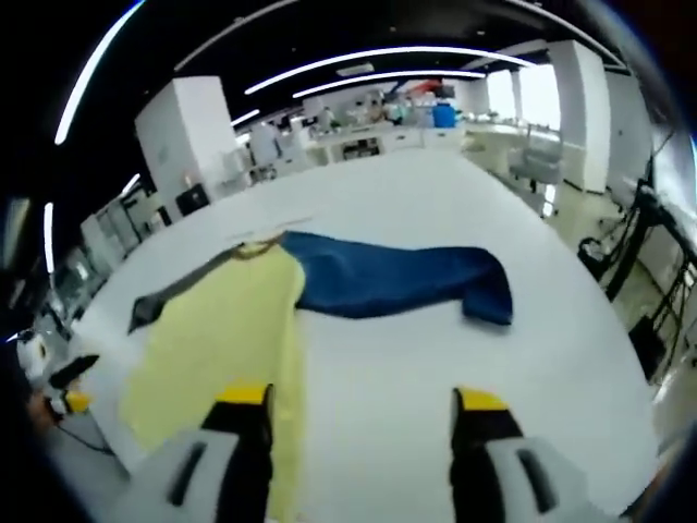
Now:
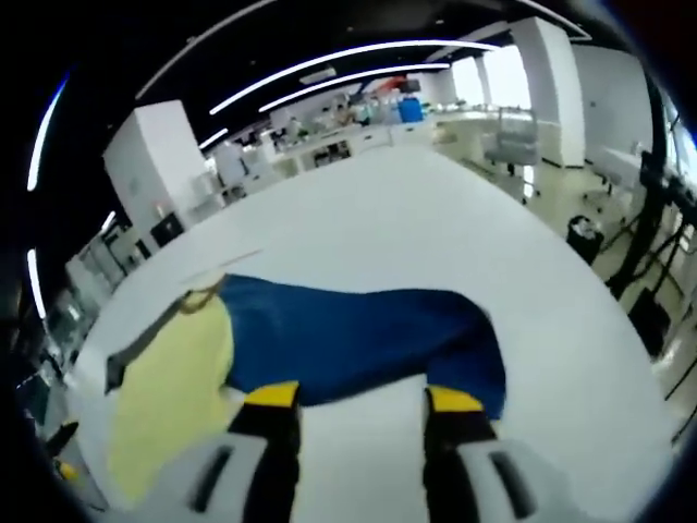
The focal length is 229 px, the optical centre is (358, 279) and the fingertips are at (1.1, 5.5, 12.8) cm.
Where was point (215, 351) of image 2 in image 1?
[283, 284]
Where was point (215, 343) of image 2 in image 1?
[281, 279]
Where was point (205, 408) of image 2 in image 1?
[272, 331]
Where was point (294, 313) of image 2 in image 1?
[358, 258]
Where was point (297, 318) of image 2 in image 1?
[362, 262]
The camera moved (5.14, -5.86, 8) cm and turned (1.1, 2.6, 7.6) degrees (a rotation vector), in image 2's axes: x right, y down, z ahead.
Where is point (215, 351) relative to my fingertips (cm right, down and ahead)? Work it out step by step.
Match in image 1: (283, 284)
Lens distortion: too large to triangulate
Estimated depth ≈ 21.7 cm
Right of the camera ≈ -16.5 cm
Down from the camera ≈ 8.2 cm
From the fingertips = (right, down, depth) - fingertips = (-16.5, 8.2, 21.7) - (1.1, 5.5, 12.8) = (-17.6, 2.7, 8.9) cm
Between the fingers? no
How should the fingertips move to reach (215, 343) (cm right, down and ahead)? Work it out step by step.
Match in image 1: (281, 279)
Lens distortion: too large to triangulate
Estimated depth ≈ 22.9 cm
Right of the camera ≈ -17.2 cm
Down from the camera ≈ 7.7 cm
From the fingertips = (right, down, depth) - fingertips = (-17.2, 7.7, 22.9) - (1.1, 5.5, 12.8) = (-18.3, 2.2, 10.1) cm
Between the fingers? no
